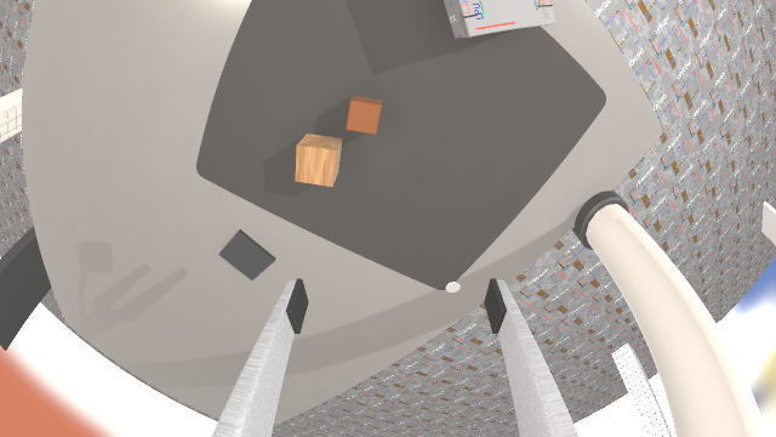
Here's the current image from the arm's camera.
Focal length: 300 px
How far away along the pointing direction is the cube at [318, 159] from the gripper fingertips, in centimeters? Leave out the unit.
19.2

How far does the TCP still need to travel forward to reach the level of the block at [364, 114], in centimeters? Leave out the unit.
20.1

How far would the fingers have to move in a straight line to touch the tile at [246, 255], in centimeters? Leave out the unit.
35.7

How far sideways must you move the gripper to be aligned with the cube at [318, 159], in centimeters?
7.5 left

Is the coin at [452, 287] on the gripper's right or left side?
right

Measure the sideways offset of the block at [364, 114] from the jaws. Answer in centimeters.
3.0 left

